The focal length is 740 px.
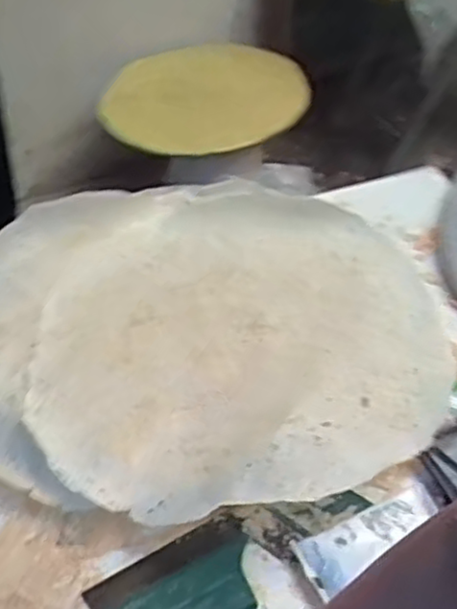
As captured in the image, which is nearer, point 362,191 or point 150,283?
point 150,283

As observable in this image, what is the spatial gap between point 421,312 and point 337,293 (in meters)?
0.122

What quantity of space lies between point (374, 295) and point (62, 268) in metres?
0.480

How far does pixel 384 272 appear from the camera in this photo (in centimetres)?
114.5

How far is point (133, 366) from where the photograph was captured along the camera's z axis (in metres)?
1.036

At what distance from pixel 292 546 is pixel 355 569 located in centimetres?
8.2

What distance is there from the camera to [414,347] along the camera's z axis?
1.027 m

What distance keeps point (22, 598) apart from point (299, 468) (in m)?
0.347

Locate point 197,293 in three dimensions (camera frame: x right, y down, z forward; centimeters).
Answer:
(-4.8, -1.6, 113.5)

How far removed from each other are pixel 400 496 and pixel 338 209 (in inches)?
19.88

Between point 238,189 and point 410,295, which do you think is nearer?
point 410,295

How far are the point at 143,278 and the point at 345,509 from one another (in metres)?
0.478

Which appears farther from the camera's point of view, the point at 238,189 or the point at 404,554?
the point at 238,189

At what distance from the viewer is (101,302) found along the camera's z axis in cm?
113.3

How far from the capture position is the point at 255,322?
3.580ft

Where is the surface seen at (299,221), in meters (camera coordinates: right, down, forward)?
(0.110, -0.130, 1.187)

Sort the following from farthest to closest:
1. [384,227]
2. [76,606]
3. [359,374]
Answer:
1. [384,227]
2. [359,374]
3. [76,606]

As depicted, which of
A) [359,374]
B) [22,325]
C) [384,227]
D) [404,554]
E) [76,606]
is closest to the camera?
[404,554]

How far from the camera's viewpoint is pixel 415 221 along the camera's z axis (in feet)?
4.258

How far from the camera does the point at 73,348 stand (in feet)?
3.490

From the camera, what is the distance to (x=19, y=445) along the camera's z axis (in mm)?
911

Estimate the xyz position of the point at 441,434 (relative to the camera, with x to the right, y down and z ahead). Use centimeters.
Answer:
(25.9, 16.0, 91.7)

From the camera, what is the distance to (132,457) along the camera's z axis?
911 mm
